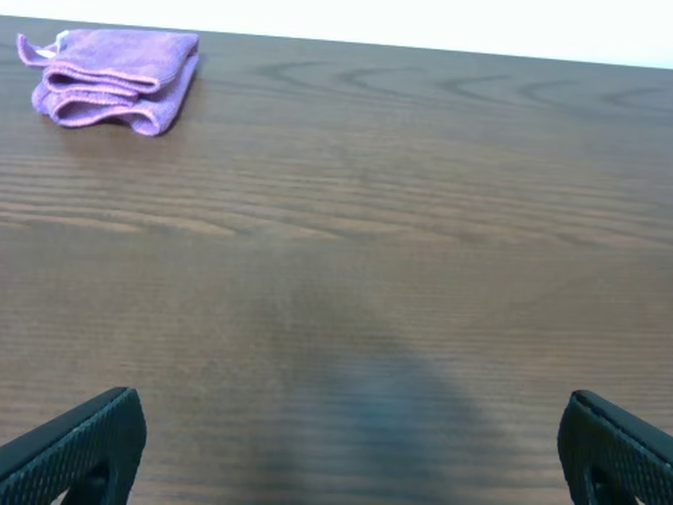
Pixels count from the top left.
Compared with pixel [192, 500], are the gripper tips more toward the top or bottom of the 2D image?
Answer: top
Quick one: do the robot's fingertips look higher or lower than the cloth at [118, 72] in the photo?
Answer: lower
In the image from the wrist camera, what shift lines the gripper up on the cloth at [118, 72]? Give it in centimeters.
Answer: left by 18.7 cm / up by 4.3 cm
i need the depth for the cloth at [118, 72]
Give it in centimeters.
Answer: approximately 36.6 cm
